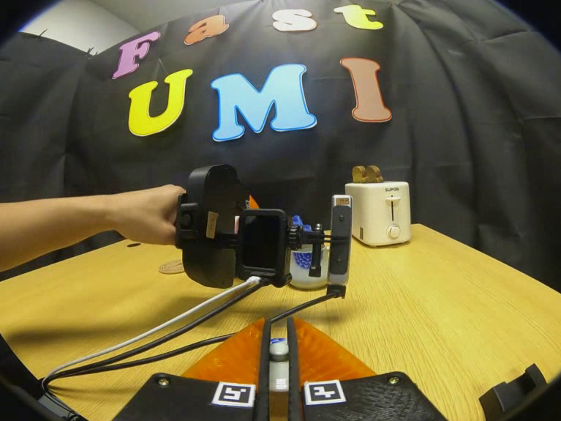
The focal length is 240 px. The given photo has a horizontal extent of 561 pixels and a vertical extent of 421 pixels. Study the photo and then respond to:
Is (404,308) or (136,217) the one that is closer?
(136,217)

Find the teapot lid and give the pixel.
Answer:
(279, 349)

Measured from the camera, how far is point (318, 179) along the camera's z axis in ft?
2.366

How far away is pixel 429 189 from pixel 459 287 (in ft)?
1.698

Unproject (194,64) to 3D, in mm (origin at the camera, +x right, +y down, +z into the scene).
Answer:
(-337, -666, 712)

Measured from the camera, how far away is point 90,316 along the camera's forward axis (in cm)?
22.9

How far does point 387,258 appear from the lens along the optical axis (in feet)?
1.411

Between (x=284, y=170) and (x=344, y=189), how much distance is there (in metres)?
0.204

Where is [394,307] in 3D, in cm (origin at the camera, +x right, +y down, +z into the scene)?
(14.9, 14.1, 25.3)

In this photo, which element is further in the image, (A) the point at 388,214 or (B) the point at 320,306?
(A) the point at 388,214

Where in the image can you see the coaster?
[170,266]

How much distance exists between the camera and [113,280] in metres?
0.387

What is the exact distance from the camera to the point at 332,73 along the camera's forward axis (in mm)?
671

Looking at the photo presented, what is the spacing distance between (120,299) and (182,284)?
0.408 ft

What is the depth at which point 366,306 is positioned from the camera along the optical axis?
270mm

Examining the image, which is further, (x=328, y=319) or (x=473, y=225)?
(x=473, y=225)

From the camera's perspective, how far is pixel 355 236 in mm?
593

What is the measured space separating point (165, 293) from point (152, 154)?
0.624 metres

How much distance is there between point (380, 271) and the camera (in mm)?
377
